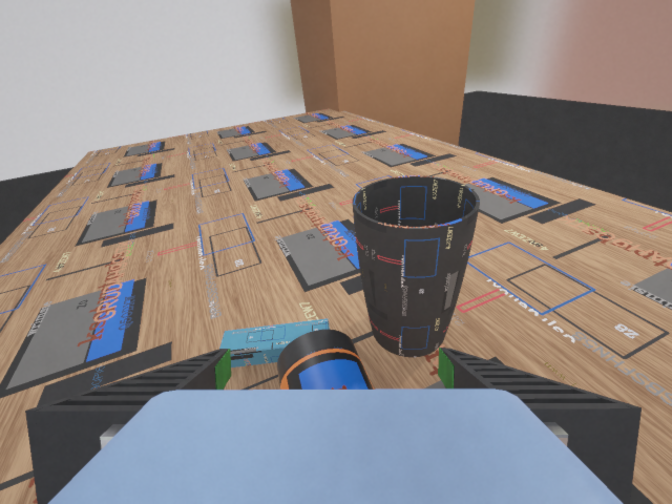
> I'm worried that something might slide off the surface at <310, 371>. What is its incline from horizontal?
15 deg
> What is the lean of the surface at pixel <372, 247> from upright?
2 deg
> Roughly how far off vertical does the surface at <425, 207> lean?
2 deg
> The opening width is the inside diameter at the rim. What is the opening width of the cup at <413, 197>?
73 mm
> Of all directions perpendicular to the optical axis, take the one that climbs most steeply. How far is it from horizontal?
56 deg
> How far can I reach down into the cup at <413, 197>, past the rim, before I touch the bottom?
112 mm
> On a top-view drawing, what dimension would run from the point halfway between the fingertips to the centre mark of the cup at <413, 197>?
102 mm
